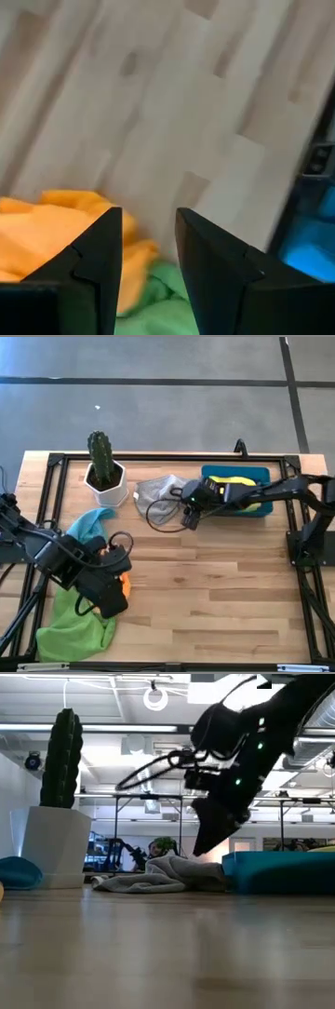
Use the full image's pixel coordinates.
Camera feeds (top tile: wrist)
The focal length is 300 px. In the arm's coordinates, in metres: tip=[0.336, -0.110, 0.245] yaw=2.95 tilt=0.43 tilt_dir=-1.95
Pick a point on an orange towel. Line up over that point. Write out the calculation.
Orange towel: at (45, 228)
Going straight down, the gripper lands at: (117, 201)
Error right in the image ≈ -0.077 m
Error up in the image ≈ -0.025 m
Image right, in the arm's axes = (cos(yaw), sin(yaw)) = (cos(2.95), sin(2.95)) = (-0.982, 0.190)
Image up, in the arm's axes = (-sin(yaw), cos(yaw)) = (-0.190, -0.982)
Move = error right × image right + error up × image up = -0.077 × (-0.982, 0.190) + (-0.025) × (-0.190, -0.982) = (0.080, 0.010) m
Goal = tip + move = (0.336, -0.110) + (0.080, 0.010) = (0.416, -0.100) m
Length of the move = √(0.080² + 0.010²) = 0.081 m
Lined up before moving (within 0.02 m)? 0.081 ≥ 0.02, so no
